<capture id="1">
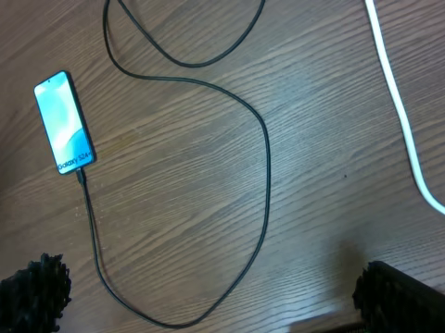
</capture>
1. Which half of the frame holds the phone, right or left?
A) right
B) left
B
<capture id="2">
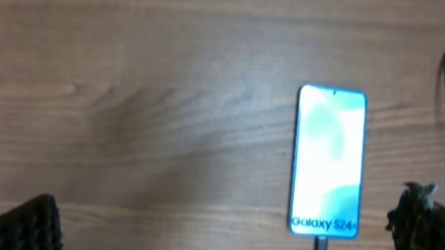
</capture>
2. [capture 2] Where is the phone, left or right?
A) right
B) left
A
